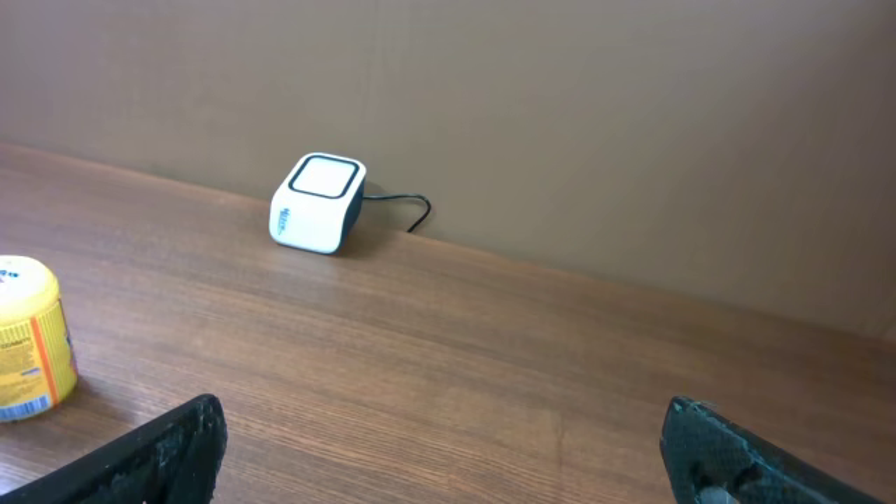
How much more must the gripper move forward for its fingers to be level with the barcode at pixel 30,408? about 13.9 cm
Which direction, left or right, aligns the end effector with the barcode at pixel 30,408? left
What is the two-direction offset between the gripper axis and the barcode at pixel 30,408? 25.7 cm to the left; 13.3 cm down
